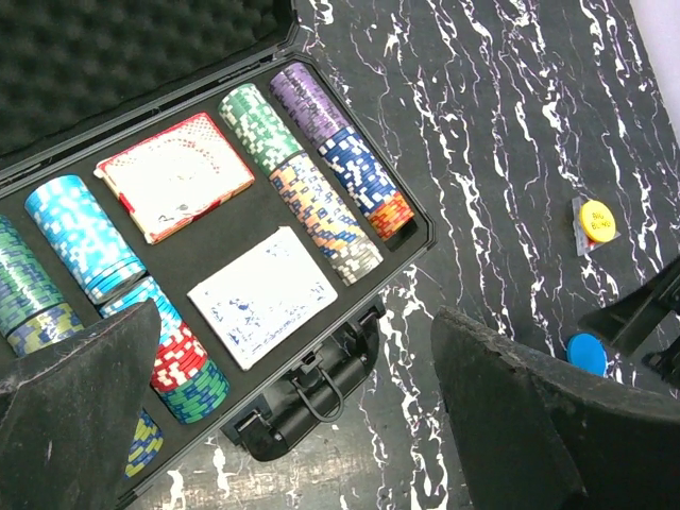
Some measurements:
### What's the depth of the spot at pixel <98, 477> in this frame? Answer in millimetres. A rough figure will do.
101 mm

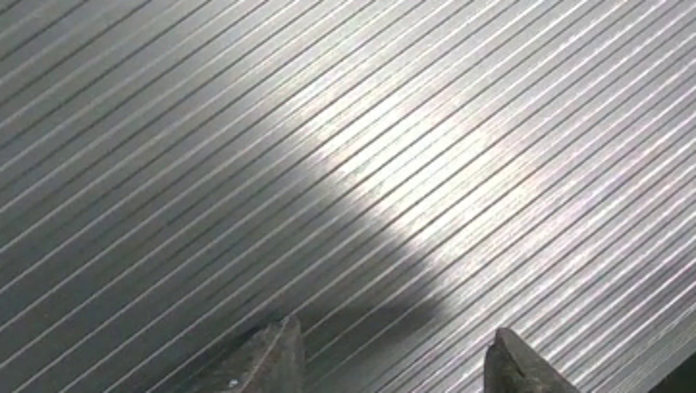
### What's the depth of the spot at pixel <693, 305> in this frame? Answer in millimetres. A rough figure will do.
179 mm

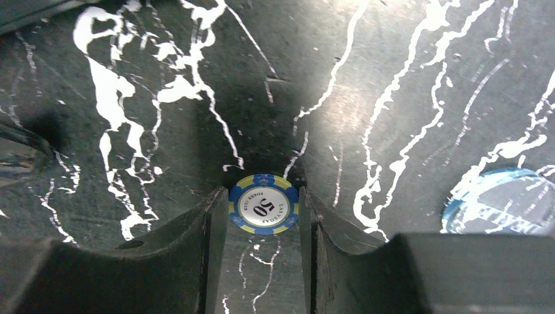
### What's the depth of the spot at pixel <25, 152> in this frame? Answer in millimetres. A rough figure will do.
118 mm

